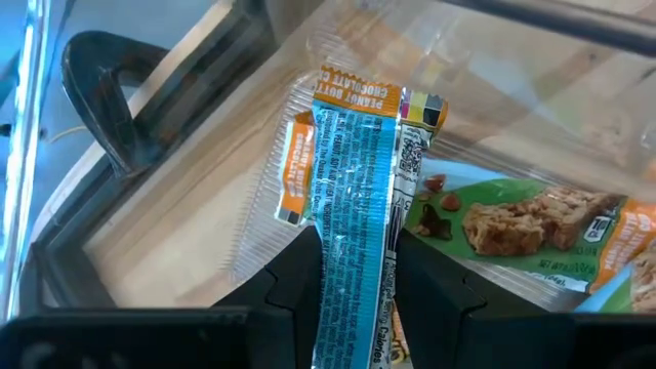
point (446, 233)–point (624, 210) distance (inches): 2.5
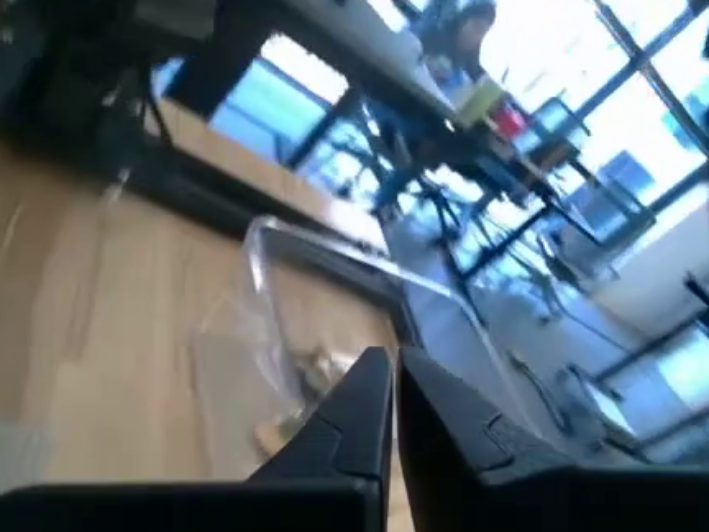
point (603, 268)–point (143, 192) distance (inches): 156.6
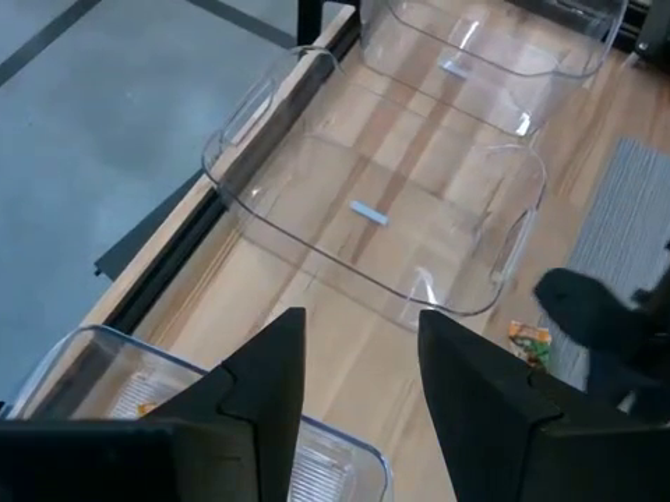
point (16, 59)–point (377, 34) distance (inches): 66.3
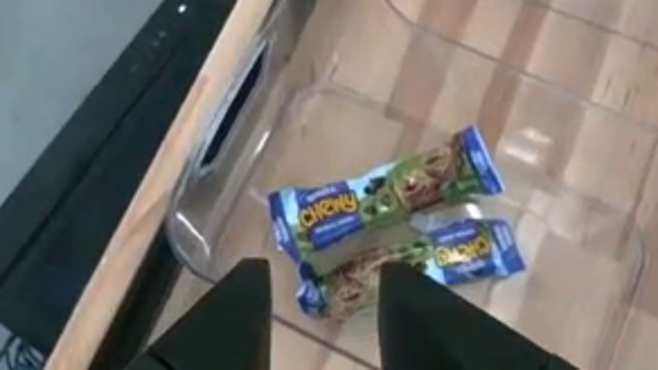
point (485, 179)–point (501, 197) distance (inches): 1.0
